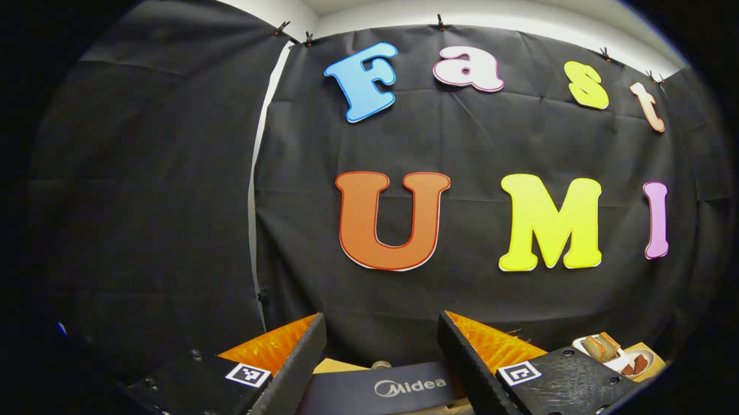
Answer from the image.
Of the spot at 300,347 and the spot at 585,179, which is a longer way from the camera?
Answer: spot at 585,179
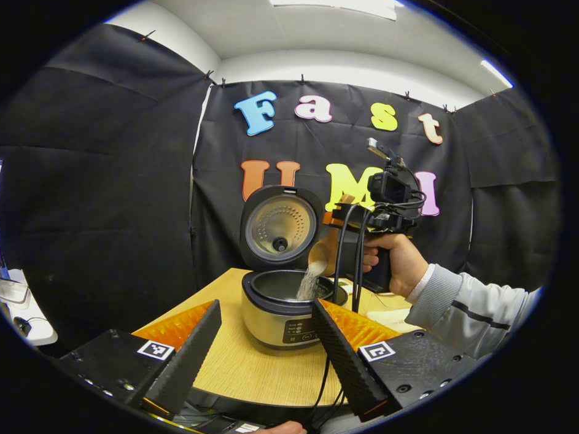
Of the spot at 303,335 and the spot at 369,86, which is a longer way from the camera?
Answer: spot at 369,86
